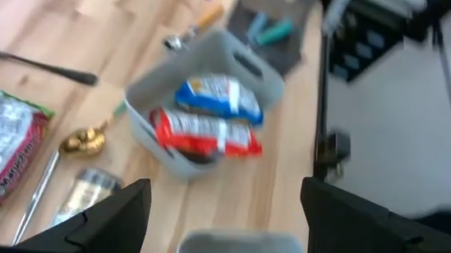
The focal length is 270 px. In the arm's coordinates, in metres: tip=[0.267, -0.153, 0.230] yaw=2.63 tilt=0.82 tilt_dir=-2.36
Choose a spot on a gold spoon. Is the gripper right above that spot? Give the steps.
Gold spoon: pixel (82, 141)
Going straight down, the gripper lands at: (154, 238)
Offset right in the picture ~ -0.097 m
Offset up in the picture ~ 0.106 m
Picture right, in the arm's axes = (cos(yaw), sin(yaw)) = (cos(2.63), sin(2.63)) = (-0.872, 0.490)
Picture up, in the arm's axes = (-sin(yaw), cos(yaw)) = (-0.490, -0.872)
Move = offset right * picture right + offset up * picture up = -0.097 * (-0.872, 0.490) + 0.106 * (-0.490, -0.872) = (0.033, -0.140) m
Goal = tip + move = (0.267, -0.153) + (0.033, -0.140) = (0.300, -0.293) m
Distance to move = sqrt(0.033**2 + (-0.140)**2) = 0.144 m
Lined up (within 0.02 m)? 0.144 >= 0.02, so no
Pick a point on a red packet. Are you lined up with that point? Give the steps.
Red packet: pixel (204, 133)
Going straight down, the gripper lands at: (154, 238)
Offset right in the picture ~ 0.032 m
Offset up in the picture ~ 0.096 m
Picture right, in the arm's axes = (cos(yaw), sin(yaw)) = (cos(2.63), sin(2.63)) = (-0.872, 0.490)
Picture up, in the arm's axes = (-sin(yaw), cos(yaw)) = (-0.490, -0.872)
Move = offset right * picture right + offset up * picture up = 0.032 * (-0.872, 0.490) + 0.096 * (-0.490, -0.872) = (-0.075, -0.068) m
Goal = tip + move = (0.267, -0.153) + (-0.075, -0.068) = (0.192, -0.221) m
Distance to move = sqrt((-0.075)**2 + (-0.068)**2) = 0.101 m
Lined up (within 0.02 m)? 0.101 >= 0.02, so no
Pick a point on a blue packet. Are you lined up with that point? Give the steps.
Blue packet: pixel (220, 96)
Going straight down, the gripper lands at: (154, 238)
Offset right in the picture ~ 0.052 m
Offset up in the picture ~ 0.150 m
Picture right, in the arm's axes = (cos(yaw), sin(yaw)) = (cos(2.63), sin(2.63)) = (-0.872, 0.490)
Picture up, in the arm's axes = (-sin(yaw), cos(yaw)) = (-0.490, -0.872)
Move = offset right * picture right + offset up * picture up = 0.052 * (-0.872, 0.490) + 0.150 * (-0.490, -0.872) = (-0.119, -0.105) m
Goal = tip + move = (0.267, -0.153) + (-0.119, -0.105) = (0.148, -0.258) m
Distance to move = sqrt((-0.119)**2 + (-0.105)**2) = 0.159 m
Lined up (within 0.02 m)? 0.159 >= 0.02, so no
